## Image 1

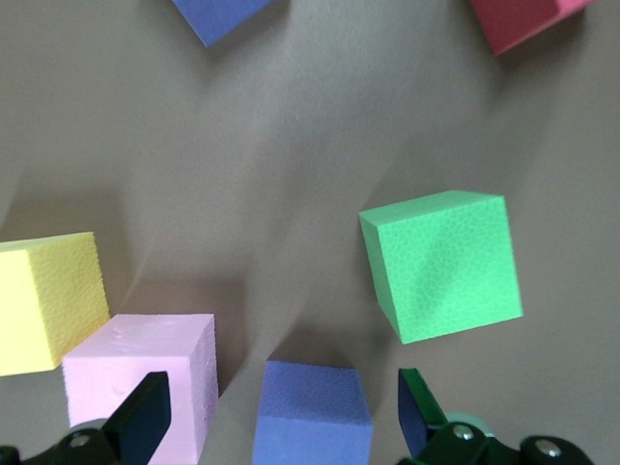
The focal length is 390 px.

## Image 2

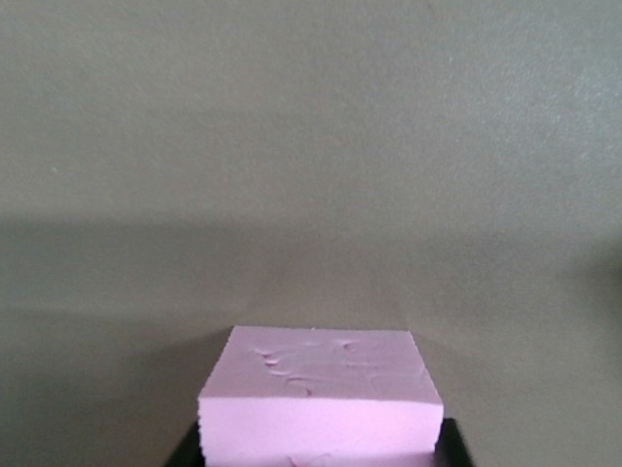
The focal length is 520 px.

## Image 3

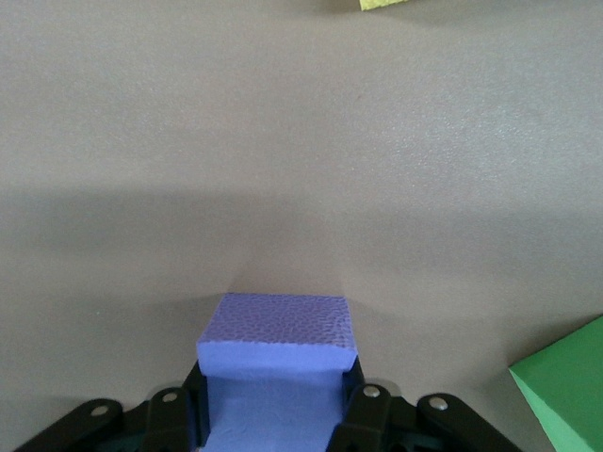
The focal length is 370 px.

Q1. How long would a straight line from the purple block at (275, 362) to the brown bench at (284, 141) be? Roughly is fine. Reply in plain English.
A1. The brown bench at (284, 141) lies at a distance from the purple block at (275, 362) of about 10 cm.

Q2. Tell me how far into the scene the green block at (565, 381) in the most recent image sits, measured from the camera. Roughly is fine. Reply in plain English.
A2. The distance from the camera to the green block at (565, 381) in the most recent image comes out to 16 cm.

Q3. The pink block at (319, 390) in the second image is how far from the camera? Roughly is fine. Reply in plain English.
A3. The image puts the pink block at (319, 390) in the second image at a depth of 13 cm.

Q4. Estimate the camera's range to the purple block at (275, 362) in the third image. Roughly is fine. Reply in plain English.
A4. The purple block at (275, 362) in the third image has a depth from the camera of 13 cm.

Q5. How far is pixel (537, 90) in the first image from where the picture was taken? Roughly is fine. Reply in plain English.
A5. Pixel (537, 90) in the first image is at a depth of 23 cm.

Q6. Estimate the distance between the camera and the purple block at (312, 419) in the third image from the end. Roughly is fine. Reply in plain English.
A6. Looking through the camera, the purple block at (312, 419) in the third image from the end is about 20 cm away.

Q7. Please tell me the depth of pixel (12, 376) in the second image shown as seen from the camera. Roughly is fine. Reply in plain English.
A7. The distance from the camera to pixel (12, 376) in the second image shown is 19 cm.

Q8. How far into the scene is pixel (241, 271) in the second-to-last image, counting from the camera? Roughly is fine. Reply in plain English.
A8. The image puts pixel (241, 271) in the second-to-last image at a depth of 18 cm.

